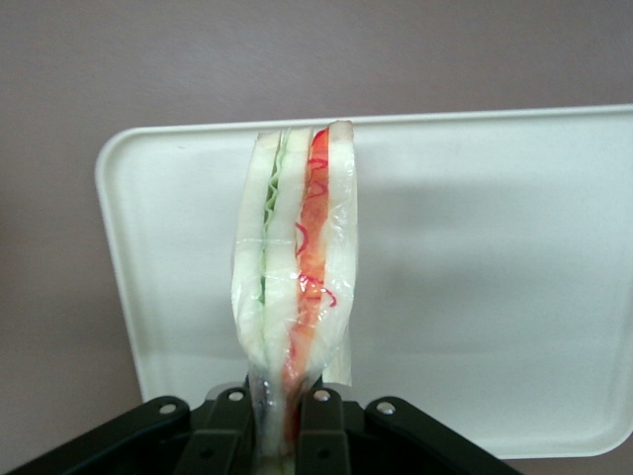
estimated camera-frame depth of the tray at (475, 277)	271 millimetres
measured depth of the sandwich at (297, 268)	144 millimetres
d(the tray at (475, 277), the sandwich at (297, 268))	174 millimetres
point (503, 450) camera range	315 millimetres
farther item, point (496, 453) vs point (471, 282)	point (496, 453)
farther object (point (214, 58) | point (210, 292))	point (210, 292)
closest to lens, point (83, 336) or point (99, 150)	point (99, 150)
